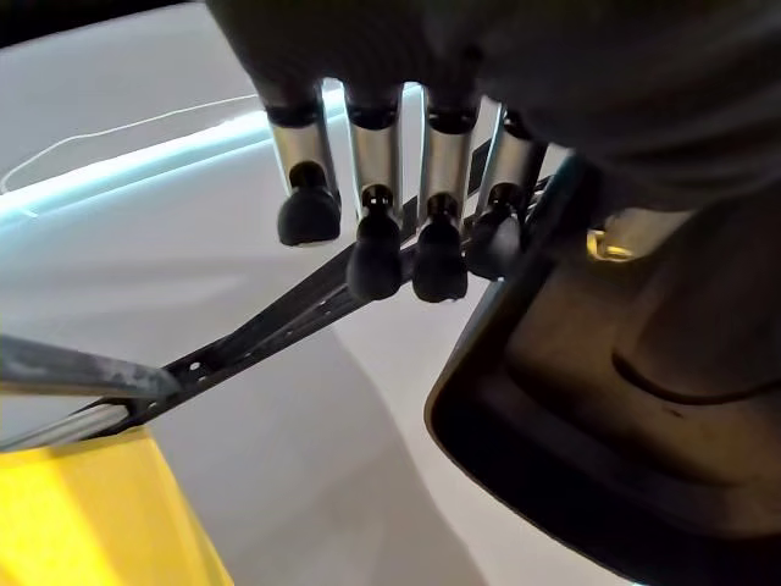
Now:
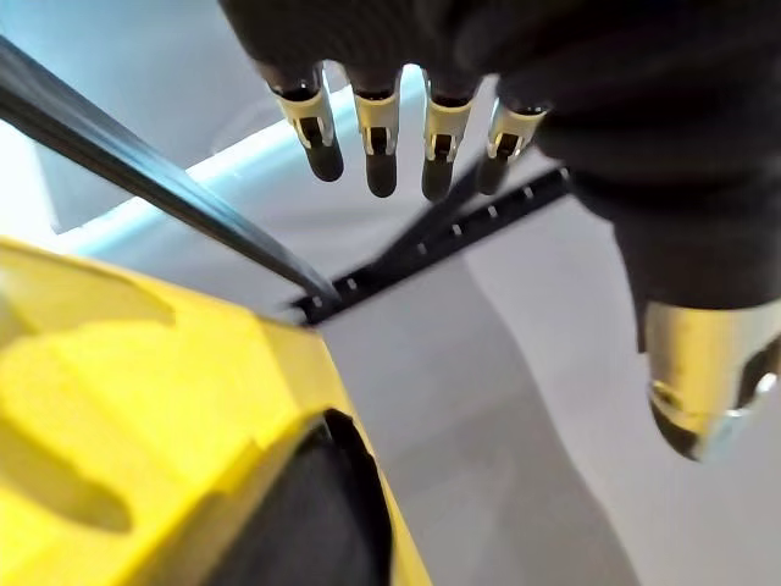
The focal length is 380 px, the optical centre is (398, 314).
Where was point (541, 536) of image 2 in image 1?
out of view
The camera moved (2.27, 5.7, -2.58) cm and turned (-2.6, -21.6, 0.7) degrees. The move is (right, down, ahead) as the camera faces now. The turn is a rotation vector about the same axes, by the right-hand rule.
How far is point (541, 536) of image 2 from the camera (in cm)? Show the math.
Match in image 1: out of view, so can't triangulate
Depth ≈ 57.8 cm
